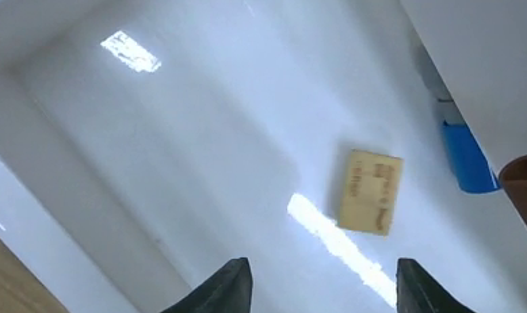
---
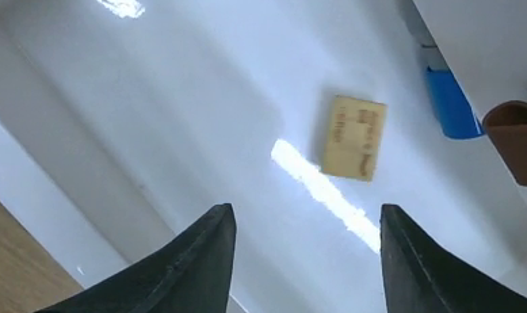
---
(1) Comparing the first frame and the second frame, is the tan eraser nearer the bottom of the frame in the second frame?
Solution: no
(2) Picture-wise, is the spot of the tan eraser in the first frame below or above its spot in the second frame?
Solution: below
